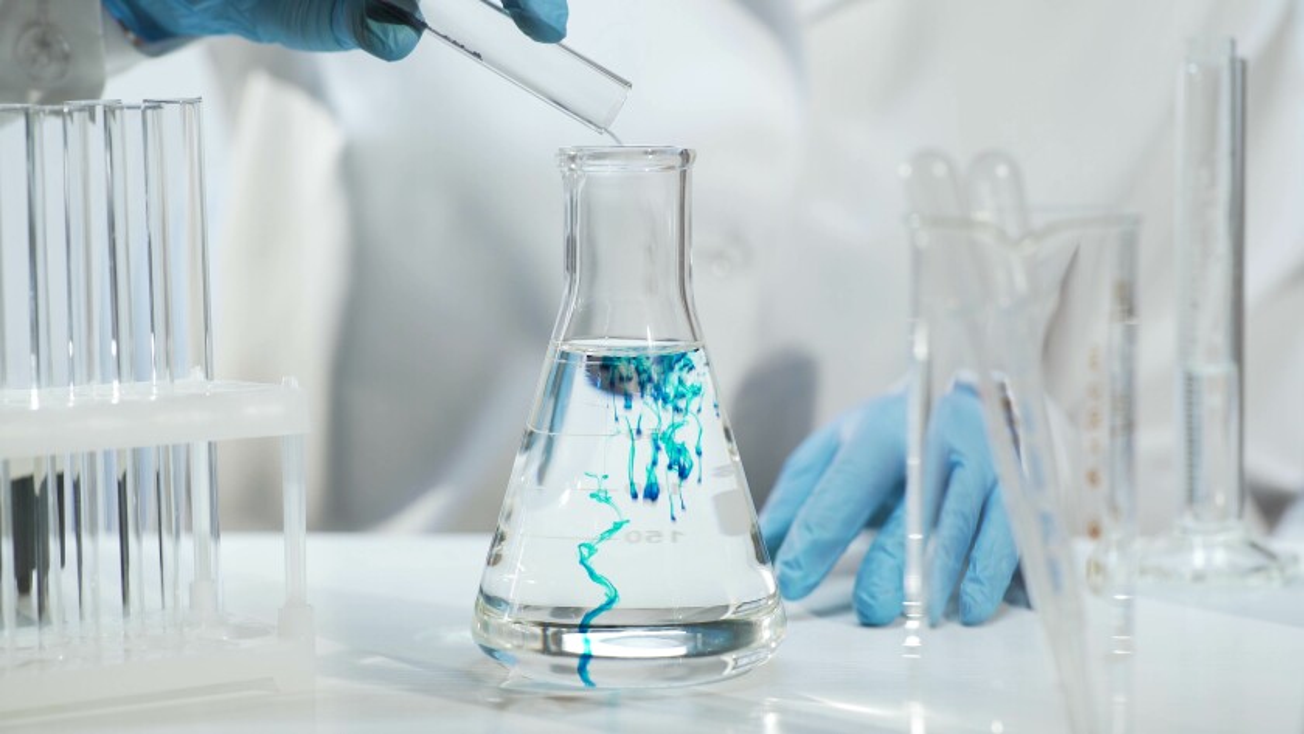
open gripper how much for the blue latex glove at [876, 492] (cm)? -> 8.1
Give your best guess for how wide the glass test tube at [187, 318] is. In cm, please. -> 1.4
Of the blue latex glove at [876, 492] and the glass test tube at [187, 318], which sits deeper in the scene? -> blue latex glove
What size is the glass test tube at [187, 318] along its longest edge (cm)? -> 15.5
